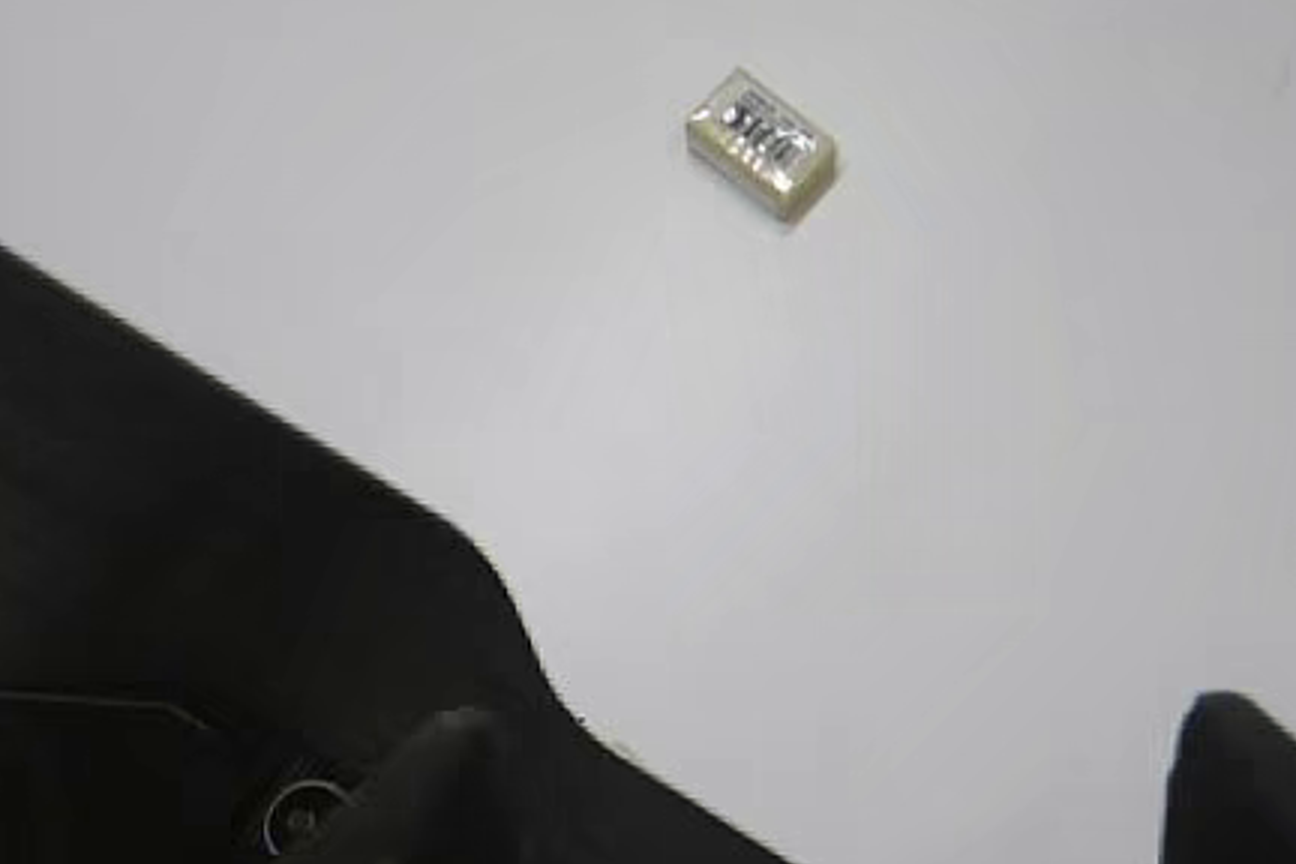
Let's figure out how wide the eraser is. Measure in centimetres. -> 2.2cm
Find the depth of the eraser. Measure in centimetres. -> 35.1cm
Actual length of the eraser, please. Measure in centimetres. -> 3.5cm
